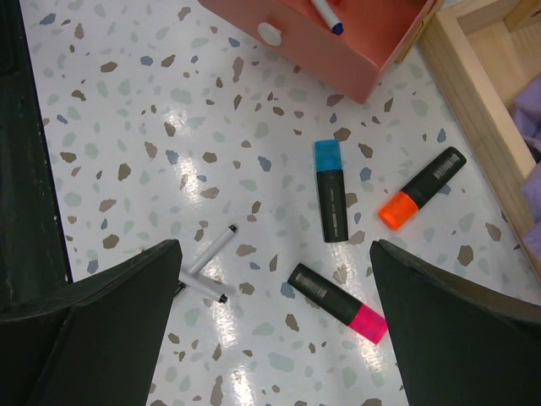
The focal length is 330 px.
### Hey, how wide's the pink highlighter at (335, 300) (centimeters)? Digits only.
2.6

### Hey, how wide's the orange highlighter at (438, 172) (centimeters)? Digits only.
2.6

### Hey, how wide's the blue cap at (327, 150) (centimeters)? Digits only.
2.5

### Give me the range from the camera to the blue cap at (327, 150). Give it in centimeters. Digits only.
34.1

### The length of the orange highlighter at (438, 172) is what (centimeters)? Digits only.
10.6

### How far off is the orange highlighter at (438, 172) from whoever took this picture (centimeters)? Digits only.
33.3

